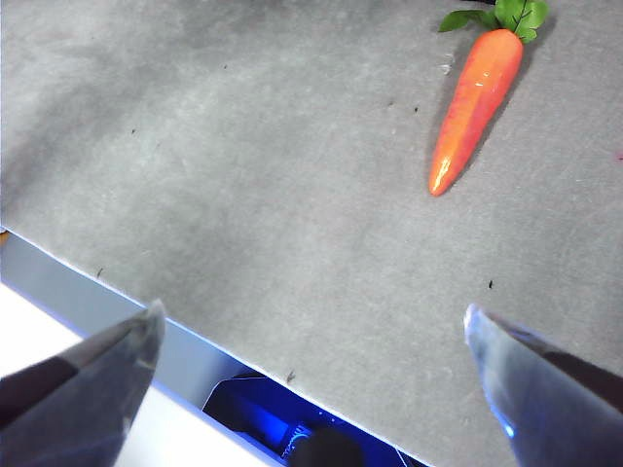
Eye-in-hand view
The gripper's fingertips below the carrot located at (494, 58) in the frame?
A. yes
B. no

A

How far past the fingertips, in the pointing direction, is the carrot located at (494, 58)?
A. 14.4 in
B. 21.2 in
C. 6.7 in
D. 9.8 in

D

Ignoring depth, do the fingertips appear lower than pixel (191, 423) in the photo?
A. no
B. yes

A

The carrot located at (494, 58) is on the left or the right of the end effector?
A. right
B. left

A

